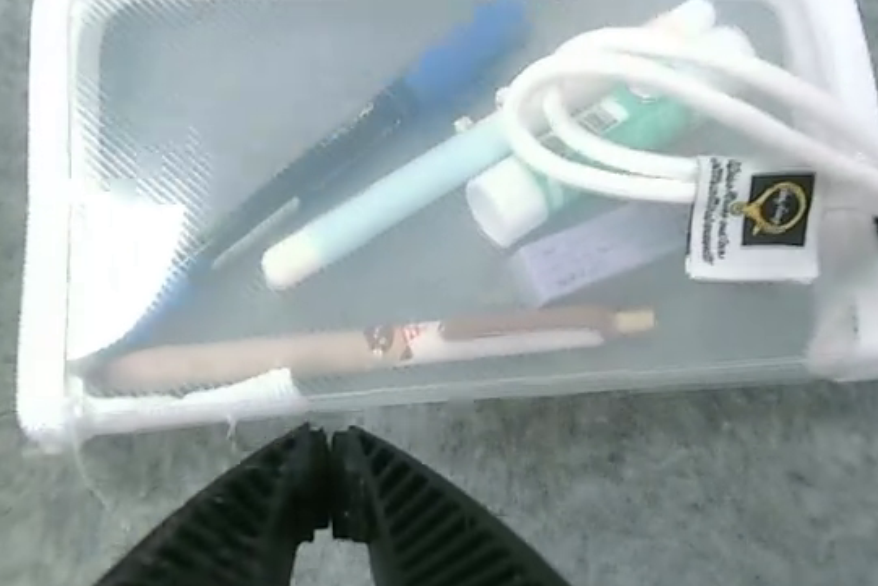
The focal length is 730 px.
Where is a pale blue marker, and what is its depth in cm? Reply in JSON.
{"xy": [396, 190], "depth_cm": 20.1}
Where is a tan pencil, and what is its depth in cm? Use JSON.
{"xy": [365, 349], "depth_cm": 19.4}
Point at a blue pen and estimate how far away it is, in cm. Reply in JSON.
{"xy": [365, 125], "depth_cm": 20.3}
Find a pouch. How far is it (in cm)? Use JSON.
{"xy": [171, 117], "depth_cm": 20.0}
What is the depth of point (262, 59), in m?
0.20
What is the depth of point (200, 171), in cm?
19.8
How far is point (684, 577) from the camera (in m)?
0.19
